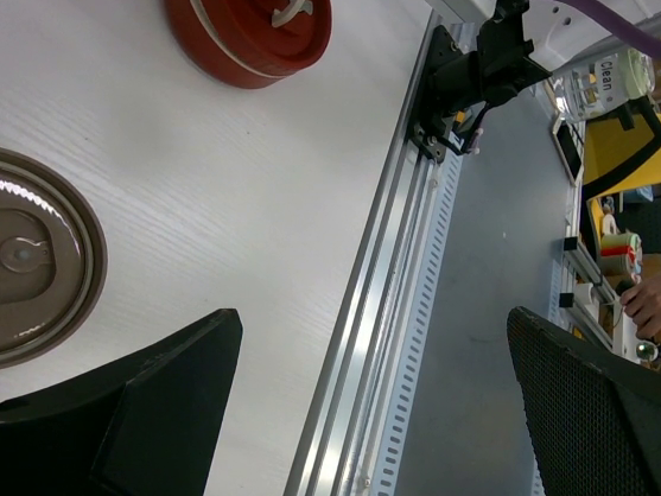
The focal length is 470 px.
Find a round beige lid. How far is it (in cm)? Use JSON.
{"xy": [43, 241], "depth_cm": 26.3}
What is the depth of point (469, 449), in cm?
58.4
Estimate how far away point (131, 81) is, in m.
0.32
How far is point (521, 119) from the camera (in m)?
0.83
